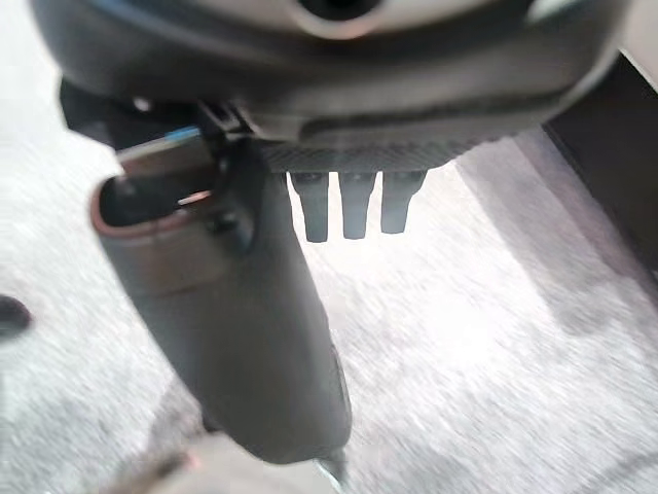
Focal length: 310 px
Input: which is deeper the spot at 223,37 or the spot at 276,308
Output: spot at 276,308
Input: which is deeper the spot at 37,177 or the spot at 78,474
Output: spot at 37,177
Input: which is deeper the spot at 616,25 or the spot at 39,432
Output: spot at 39,432
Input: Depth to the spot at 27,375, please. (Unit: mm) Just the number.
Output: 396
